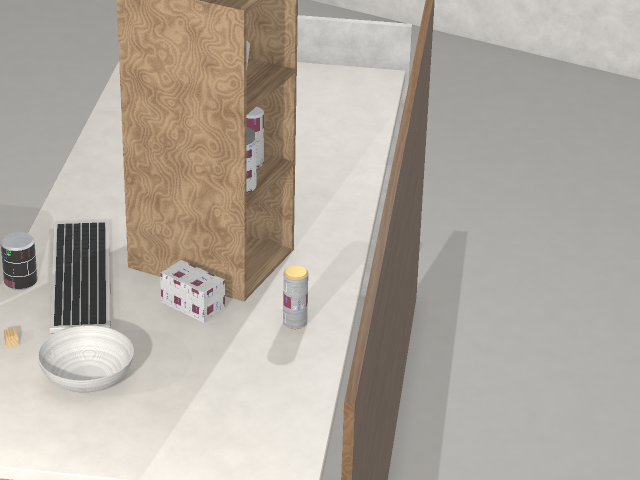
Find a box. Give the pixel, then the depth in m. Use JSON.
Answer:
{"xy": [192, 291], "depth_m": 3.782}

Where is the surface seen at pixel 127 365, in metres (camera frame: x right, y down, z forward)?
(-0.390, 0.254, 3.558)

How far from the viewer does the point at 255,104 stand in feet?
12.037

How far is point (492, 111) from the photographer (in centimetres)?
631.8

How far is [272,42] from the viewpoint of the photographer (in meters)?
3.799

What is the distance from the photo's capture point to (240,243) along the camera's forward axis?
3801 millimetres

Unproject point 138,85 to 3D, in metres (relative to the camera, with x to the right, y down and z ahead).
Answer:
(-0.384, -0.327, 3.718)

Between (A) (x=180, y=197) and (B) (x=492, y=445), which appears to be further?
(B) (x=492, y=445)

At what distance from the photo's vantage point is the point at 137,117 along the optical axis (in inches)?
148.08

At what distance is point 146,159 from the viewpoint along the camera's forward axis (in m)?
3.806

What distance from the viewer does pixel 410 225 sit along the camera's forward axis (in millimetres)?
4554

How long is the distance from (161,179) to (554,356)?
1.659 m

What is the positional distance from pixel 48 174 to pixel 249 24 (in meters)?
2.206

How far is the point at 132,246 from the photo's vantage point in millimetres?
3947

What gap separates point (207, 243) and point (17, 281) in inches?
17.01

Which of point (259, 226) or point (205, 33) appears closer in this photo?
point (205, 33)

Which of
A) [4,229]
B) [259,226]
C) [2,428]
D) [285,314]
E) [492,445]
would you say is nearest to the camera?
[2,428]

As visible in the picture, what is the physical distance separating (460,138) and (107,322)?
2606mm
